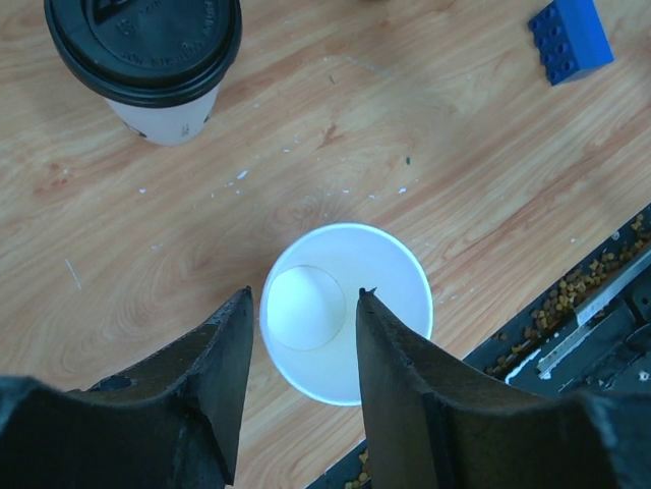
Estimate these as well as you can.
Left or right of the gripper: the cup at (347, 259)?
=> right
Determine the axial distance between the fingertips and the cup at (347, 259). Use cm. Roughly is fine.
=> 9
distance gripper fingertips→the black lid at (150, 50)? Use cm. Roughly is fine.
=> 14
